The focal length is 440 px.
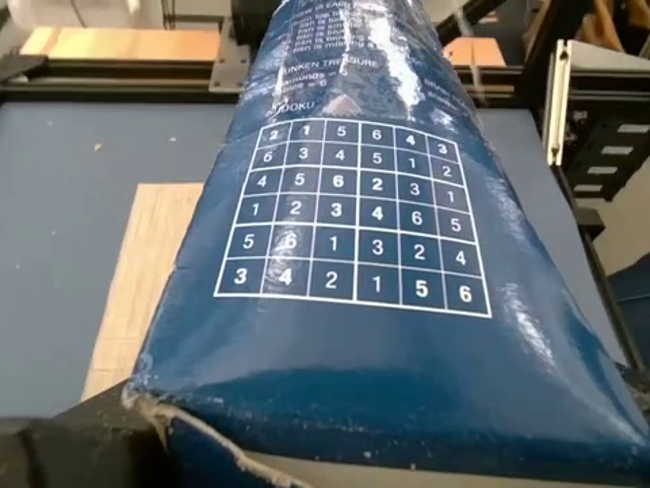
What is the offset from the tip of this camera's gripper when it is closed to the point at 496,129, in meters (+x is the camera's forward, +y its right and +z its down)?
(0.475, 0.218, -0.174)

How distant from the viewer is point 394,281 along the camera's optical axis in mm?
72

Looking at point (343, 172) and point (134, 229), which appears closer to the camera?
point (343, 172)

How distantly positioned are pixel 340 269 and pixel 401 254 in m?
0.01

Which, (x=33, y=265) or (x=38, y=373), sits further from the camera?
(x=33, y=265)

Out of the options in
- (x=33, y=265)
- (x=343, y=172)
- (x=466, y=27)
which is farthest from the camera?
(x=466, y=27)

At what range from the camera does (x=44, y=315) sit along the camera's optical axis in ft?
1.41

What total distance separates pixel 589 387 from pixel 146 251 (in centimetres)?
46.6

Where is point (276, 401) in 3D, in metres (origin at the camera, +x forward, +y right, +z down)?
(0.059, -0.007, 0.021)

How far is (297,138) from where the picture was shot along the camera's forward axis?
0.302ft

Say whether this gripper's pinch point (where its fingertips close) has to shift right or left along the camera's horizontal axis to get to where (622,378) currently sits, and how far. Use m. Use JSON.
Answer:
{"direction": "right", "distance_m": 0.032}

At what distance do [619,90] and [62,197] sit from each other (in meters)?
0.76

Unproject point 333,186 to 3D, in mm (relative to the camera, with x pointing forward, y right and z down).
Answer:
(83, 2, -11)

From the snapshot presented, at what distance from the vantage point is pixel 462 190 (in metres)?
0.09

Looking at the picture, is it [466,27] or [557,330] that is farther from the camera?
[466,27]

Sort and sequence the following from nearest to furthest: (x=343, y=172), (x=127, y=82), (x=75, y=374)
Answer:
(x=343, y=172) → (x=75, y=374) → (x=127, y=82)

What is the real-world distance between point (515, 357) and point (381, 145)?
0.160ft

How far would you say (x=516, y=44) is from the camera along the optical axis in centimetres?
69.5

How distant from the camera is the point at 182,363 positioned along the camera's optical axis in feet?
0.21

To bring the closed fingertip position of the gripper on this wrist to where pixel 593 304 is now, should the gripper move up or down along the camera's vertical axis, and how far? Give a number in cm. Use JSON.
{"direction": "down", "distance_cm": 4.1}

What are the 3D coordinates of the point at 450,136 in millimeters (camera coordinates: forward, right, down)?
(98, 28, -24)

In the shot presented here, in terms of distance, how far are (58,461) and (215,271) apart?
0.04 m

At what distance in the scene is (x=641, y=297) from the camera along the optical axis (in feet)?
1.92

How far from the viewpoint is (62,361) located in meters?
0.40

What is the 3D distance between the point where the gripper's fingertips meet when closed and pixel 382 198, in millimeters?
39

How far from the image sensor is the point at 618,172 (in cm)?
69.7

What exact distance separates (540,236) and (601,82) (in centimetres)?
31.0
